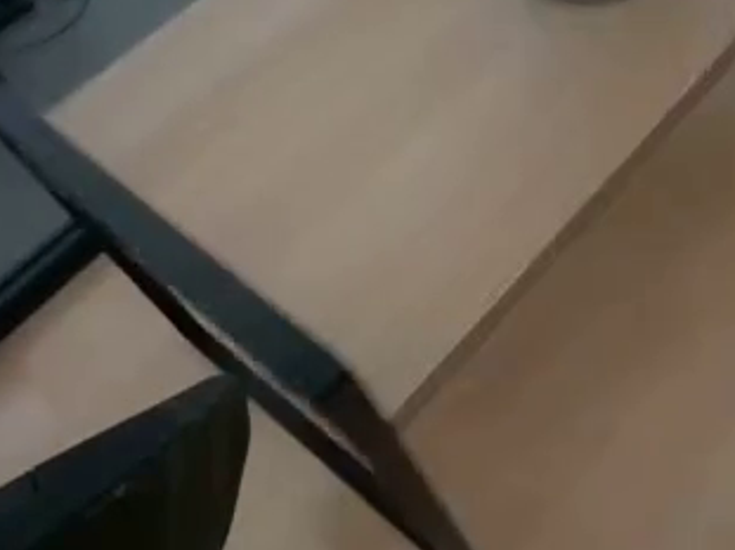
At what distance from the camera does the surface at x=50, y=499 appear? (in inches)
2.9 in
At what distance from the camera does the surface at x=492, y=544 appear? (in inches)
12.1 in
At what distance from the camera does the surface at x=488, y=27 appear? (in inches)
10.4 in
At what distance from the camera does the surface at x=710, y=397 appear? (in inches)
12.3 in
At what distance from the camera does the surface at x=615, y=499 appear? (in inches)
11.9 in
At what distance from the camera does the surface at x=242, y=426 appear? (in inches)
4.3 in
